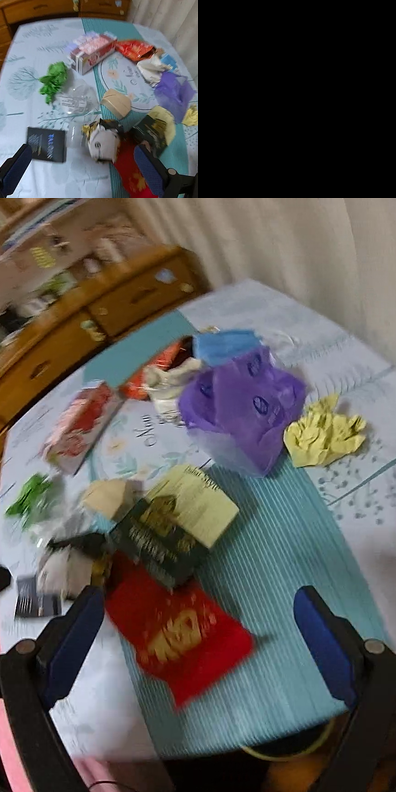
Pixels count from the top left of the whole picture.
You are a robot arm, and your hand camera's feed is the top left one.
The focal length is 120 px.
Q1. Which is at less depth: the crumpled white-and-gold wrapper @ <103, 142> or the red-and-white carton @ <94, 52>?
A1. the crumpled white-and-gold wrapper

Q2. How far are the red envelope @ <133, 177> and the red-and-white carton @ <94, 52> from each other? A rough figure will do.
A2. ~26 cm

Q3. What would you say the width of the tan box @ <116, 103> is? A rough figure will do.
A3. ~6 cm

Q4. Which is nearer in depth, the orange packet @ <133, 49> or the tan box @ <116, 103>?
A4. the tan box

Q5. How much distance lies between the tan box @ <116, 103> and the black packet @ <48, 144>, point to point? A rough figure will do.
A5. ~15 cm

